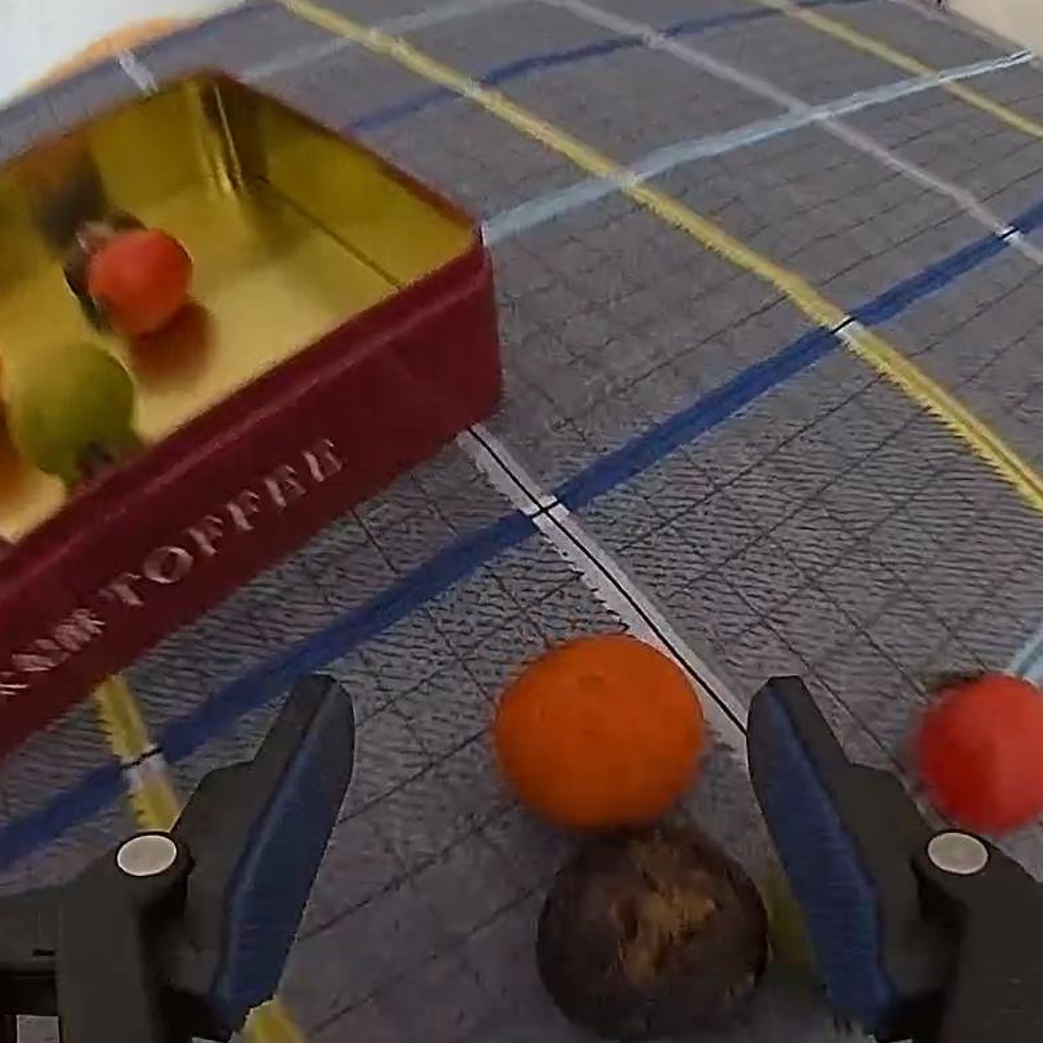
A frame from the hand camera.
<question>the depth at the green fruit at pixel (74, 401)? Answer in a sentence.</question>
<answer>From where the picture was taken, the green fruit at pixel (74, 401) is about 187mm away.</answer>
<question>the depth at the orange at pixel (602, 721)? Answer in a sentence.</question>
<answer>From where the picture was taken, the orange at pixel (602, 721) is about 134mm away.</answer>
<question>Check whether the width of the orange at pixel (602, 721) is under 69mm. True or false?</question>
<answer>true</answer>
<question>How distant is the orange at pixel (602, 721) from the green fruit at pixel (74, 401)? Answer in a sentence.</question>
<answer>Taking depth into account, the green fruit at pixel (74, 401) and the orange at pixel (602, 721) are 155mm apart.</answer>
